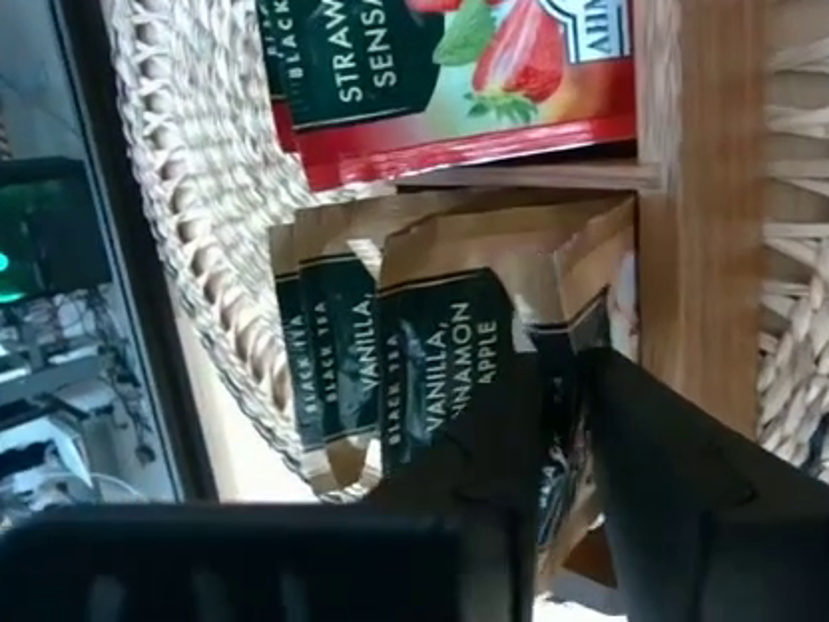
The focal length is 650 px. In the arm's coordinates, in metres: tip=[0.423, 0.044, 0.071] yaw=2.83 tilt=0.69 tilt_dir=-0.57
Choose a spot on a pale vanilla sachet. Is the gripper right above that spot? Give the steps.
Pale vanilla sachet: at (447, 353)
Going straight down, the gripper lands at: (633, 349)
Offset right in the image: about -0.022 m
Offset up in the image: about 0.002 m
Image right, in the arm's axes = (cos(yaw), sin(yaw)) = (cos(2.83), sin(2.83)) = (-0.952, 0.307)
Image up, in the arm's axes = (-sin(yaw), cos(yaw)) = (-0.307, -0.952)
Move = offset right * image right + offset up * image up = -0.022 * (-0.952, 0.307) + 0.002 * (-0.307, -0.952) = (0.020, -0.009) m
Target = tip + move = (0.423, 0.044) + (0.020, -0.009) = (0.443, 0.035) m
Distance to move = sqrt(0.020^2 + (-0.009)^2) = 0.022 m
Lined up (within 0.02 m)? 0.022 >= 0.02, so no
